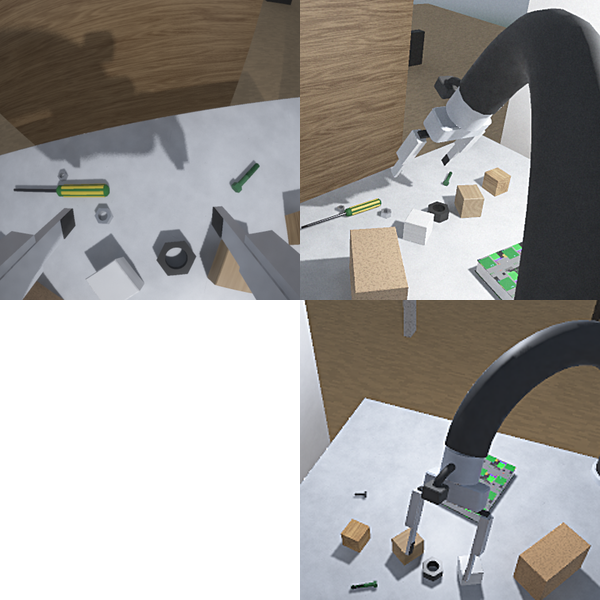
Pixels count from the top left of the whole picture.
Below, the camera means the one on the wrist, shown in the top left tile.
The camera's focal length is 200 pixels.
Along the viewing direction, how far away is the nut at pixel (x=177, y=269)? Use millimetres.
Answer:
Maybe 195 mm.
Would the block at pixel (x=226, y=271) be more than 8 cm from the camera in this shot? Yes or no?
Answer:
Yes.
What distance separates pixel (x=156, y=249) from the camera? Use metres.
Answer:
About 0.225 m from the camera.
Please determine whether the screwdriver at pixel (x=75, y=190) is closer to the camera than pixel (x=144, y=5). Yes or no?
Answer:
Yes.
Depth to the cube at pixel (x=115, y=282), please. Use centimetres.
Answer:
The camera is 17.6 cm from the cube at pixel (x=115, y=282).
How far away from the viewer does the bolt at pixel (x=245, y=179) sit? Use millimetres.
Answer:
Roughly 241 mm.
